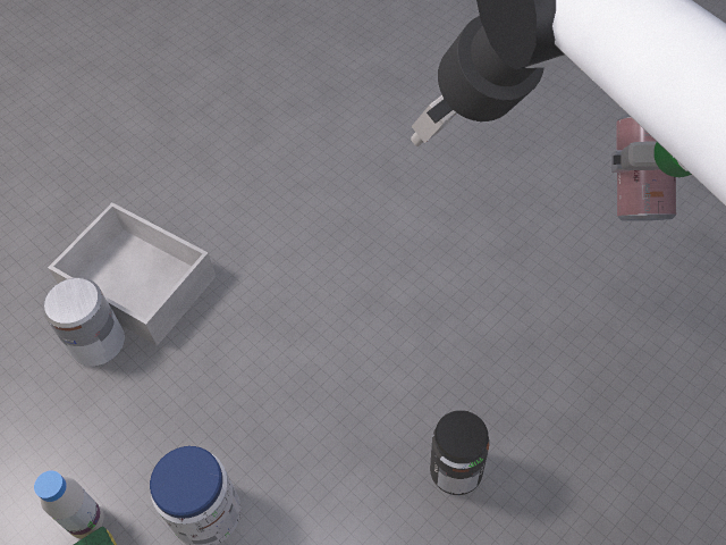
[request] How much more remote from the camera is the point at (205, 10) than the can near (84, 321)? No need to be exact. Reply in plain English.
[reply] 19 inches.
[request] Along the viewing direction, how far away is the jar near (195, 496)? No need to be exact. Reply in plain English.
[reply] Around 34 inches.
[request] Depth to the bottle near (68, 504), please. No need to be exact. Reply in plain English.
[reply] Around 35 inches.
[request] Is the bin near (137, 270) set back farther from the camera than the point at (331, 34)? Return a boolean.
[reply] false
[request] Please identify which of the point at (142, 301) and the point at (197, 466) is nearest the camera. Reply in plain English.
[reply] The point at (197, 466) is nearer.
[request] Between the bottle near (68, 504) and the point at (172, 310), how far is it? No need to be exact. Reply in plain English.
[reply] Straight line: 12 inches.
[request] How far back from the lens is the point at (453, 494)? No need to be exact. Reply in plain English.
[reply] It's 38 inches away.
